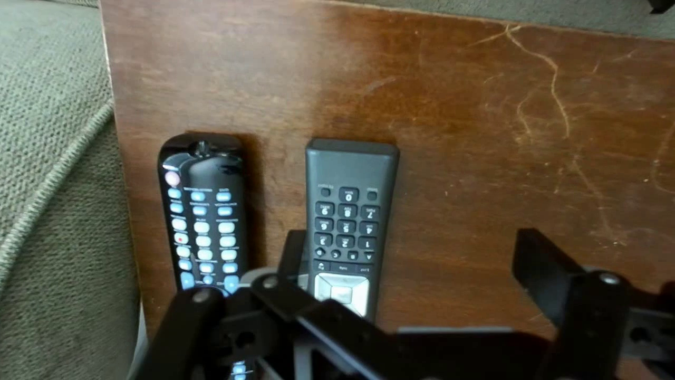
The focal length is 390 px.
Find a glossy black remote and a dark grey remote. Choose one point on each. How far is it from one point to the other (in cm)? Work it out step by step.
Glossy black remote: pixel (200, 165), depth ≈ 21.4 cm
Dark grey remote: pixel (350, 165), depth ≈ 20.9 cm
Offset across the image ≈ 8.3 cm
Depth offset = 21.4 - 20.9 = 0.5 cm
Total distance = √(offset across the image² + depth offset²) = √(8.3² + 0.5²) = 8.3 cm
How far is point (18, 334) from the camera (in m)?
0.205
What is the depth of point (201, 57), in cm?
21.1
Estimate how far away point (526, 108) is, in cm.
21.0
